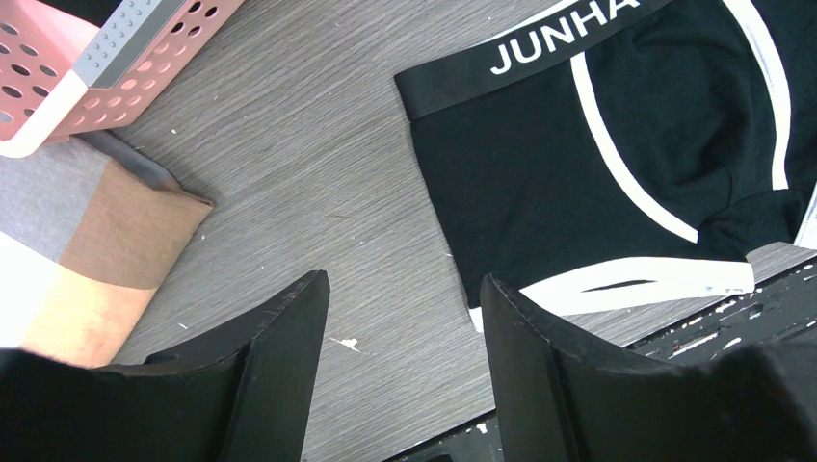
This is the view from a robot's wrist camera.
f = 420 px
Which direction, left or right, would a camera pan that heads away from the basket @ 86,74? right
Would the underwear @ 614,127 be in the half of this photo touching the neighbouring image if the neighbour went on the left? no
